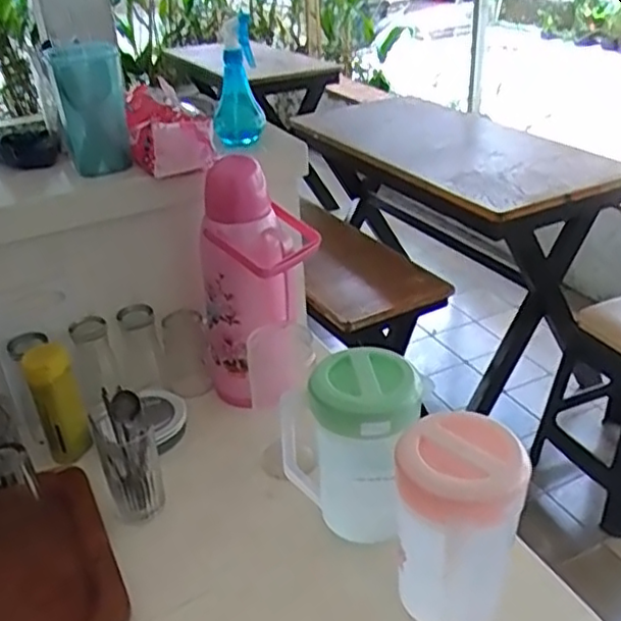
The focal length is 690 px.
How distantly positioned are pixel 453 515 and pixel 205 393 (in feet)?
1.972

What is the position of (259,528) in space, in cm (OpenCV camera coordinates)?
(-6.7, 28.6, 89.7)

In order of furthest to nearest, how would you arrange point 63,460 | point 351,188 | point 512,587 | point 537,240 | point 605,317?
point 351,188 → point 537,240 → point 605,317 → point 63,460 → point 512,587

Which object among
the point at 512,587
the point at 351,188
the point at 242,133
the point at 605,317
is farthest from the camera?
the point at 351,188

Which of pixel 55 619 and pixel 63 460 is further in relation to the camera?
pixel 63 460

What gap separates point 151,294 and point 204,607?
19.58 inches

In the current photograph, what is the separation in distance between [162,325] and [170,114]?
321mm

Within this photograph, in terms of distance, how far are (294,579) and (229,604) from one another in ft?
0.265

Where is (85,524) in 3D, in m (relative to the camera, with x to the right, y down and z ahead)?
(-0.291, 0.276, 0.875)

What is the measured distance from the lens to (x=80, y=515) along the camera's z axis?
2.922 feet

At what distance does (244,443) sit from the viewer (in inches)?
41.01

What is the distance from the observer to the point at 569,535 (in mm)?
1793

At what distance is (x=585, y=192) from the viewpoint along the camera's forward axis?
6.266 feet

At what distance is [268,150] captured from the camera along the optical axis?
3.529 feet

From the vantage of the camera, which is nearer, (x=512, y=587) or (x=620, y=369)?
(x=512, y=587)

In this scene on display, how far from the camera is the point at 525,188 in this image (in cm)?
187.0

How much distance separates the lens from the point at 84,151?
39.67 inches

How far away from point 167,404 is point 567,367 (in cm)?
118.2

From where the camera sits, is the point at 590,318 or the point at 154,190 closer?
the point at 154,190

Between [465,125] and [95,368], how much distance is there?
217.9 centimetres

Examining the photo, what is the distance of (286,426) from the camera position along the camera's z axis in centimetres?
84.2

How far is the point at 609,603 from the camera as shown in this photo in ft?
5.315

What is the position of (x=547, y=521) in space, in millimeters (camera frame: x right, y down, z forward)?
(614, 549, 1807)
